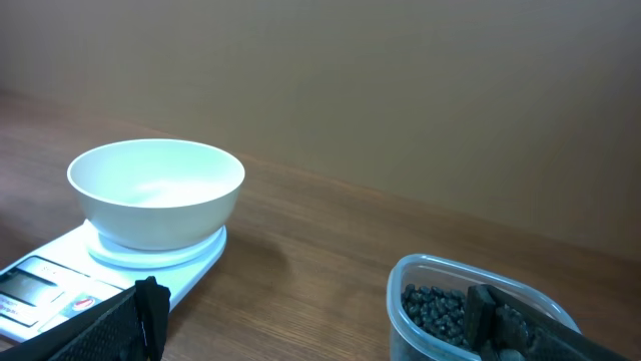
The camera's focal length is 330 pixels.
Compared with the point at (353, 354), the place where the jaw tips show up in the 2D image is higher.
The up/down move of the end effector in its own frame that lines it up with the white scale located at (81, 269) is 5 inches down.
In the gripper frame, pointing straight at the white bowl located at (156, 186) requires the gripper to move down.
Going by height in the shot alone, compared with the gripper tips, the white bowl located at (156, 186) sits higher.
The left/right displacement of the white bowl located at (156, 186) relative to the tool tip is 8 inches left.
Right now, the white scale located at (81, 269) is 12 inches from the gripper tips.
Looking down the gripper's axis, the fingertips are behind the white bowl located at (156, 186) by 11 inches.
